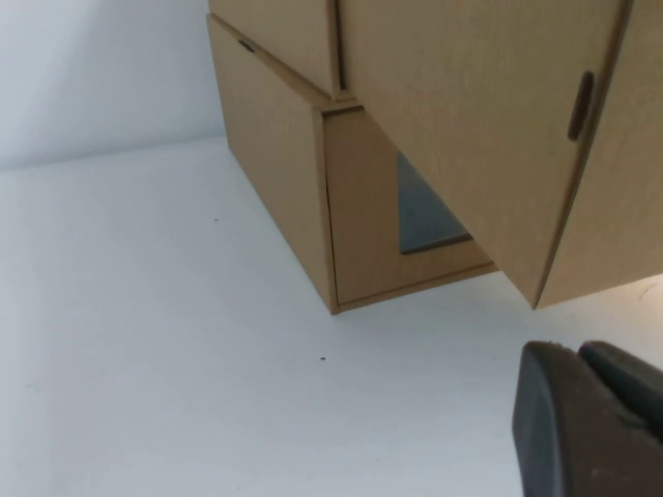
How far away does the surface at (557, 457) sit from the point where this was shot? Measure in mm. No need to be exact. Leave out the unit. 81
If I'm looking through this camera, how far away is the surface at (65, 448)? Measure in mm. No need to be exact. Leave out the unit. 330
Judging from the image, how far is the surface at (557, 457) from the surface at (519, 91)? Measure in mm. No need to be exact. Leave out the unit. 138
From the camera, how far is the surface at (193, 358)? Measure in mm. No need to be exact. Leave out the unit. 387
